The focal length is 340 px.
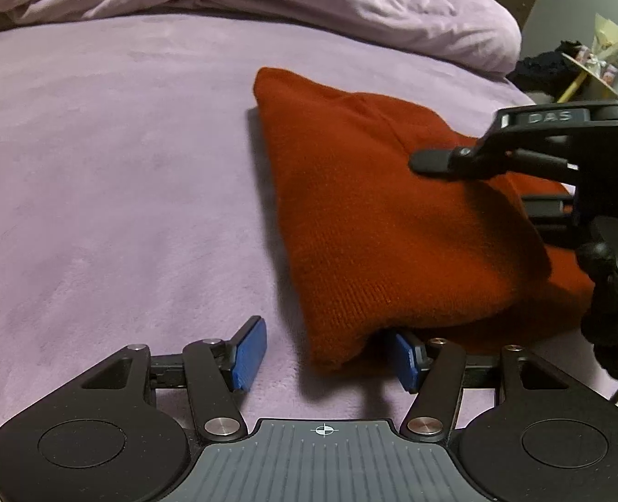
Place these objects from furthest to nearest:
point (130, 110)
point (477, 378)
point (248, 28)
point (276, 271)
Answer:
1. point (248, 28)
2. point (130, 110)
3. point (276, 271)
4. point (477, 378)

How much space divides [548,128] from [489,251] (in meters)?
0.07

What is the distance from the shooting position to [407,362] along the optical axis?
0.337 feet

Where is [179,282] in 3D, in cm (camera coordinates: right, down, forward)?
(-6.7, 1.6, 17.0)

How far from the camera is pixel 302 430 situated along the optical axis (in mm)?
63

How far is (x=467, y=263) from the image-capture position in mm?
137

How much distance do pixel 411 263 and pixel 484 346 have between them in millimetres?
69

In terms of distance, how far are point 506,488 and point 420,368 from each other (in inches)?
2.24

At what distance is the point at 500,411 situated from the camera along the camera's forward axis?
0.196ft

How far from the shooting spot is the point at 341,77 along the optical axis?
42.1 centimetres

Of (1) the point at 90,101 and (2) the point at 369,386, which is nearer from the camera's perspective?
(2) the point at 369,386

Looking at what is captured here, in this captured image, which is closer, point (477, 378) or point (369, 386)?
point (477, 378)

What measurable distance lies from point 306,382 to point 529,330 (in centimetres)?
12.9

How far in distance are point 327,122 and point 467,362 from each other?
15.7 cm

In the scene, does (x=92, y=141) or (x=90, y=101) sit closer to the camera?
(x=92, y=141)

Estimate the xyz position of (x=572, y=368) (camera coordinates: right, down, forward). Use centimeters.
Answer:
(17.8, 8.2, 17.3)

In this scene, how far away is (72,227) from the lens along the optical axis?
17.6cm

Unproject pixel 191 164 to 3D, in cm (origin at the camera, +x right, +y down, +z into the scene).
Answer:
(-8.6, -6.3, 23.6)

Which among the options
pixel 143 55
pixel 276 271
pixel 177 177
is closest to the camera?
pixel 276 271

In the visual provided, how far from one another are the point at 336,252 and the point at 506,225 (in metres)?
0.09

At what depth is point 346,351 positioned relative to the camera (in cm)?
12.2

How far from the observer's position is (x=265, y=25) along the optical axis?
563mm

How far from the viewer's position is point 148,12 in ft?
1.81
